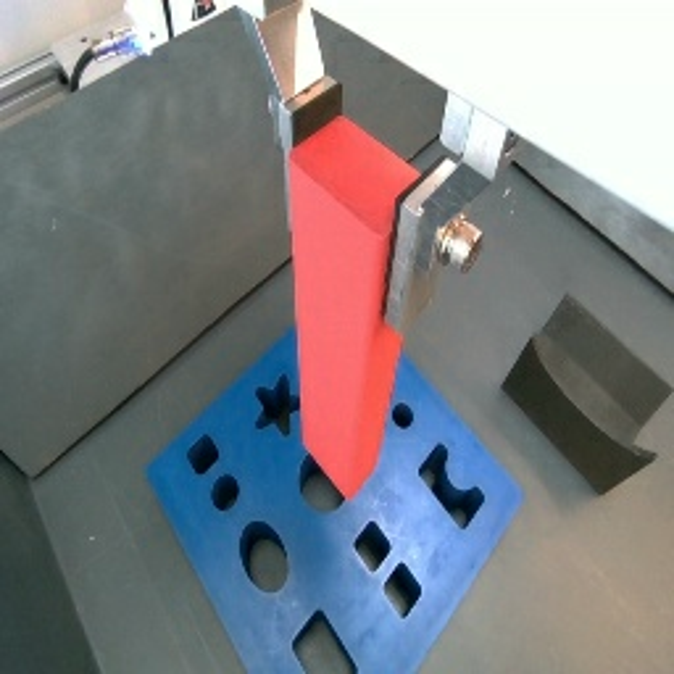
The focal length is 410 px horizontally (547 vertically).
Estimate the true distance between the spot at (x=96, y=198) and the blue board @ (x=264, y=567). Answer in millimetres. The distance is about 302 mm.
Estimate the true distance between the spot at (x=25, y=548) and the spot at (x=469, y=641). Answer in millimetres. The distance is about 377 mm.
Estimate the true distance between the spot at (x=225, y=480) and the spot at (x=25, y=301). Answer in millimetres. The distance is about 220 mm.
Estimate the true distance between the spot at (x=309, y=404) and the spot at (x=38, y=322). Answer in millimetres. The distance is about 307 mm.
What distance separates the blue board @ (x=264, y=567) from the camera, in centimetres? About 36.3 cm.
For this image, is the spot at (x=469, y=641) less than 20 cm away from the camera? No
